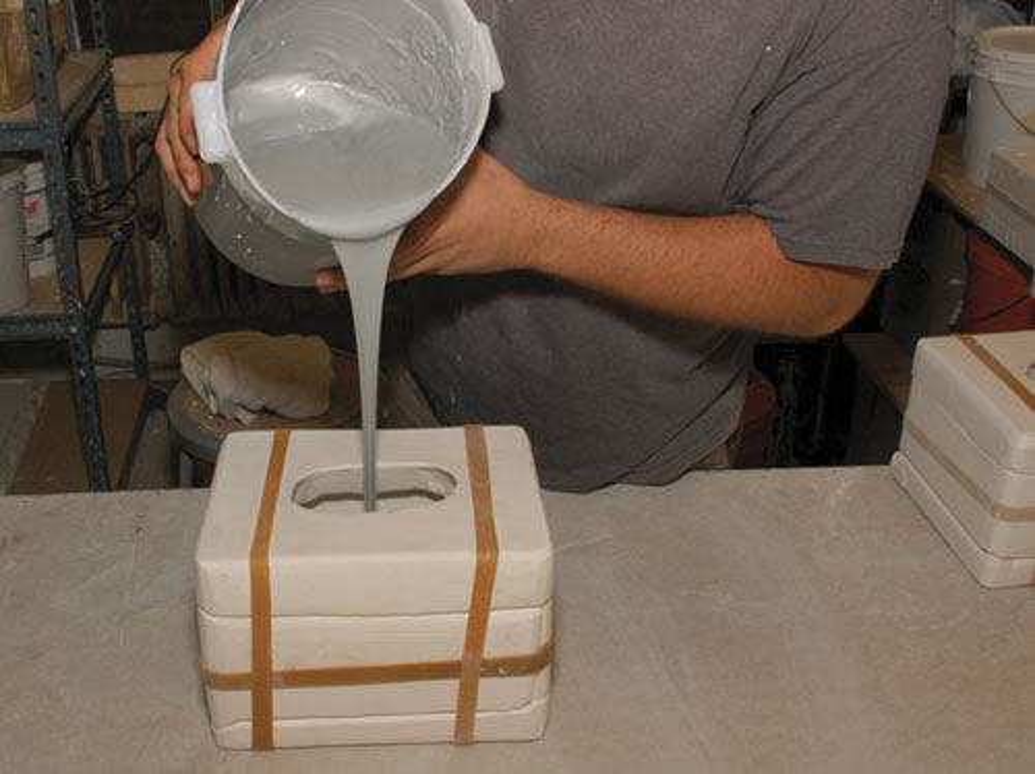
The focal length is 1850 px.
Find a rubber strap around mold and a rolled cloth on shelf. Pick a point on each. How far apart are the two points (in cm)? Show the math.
Rubber strap around mold: at (383, 673), depth: about 124.6 cm
Rolled cloth on shelf: at (259, 375), depth: about 235.1 cm
Gap across the image: about 31.6 cm
Depth gap = 235.1 - 124.6 = 110.5 cm
Distance = sqrt(gap across the image^2 + depth gap^2) = sqrt(31.6^2 + 110.5^2) = 114.9 cm
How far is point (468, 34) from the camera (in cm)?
125.0
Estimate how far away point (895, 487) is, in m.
1.547
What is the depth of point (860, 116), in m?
1.380
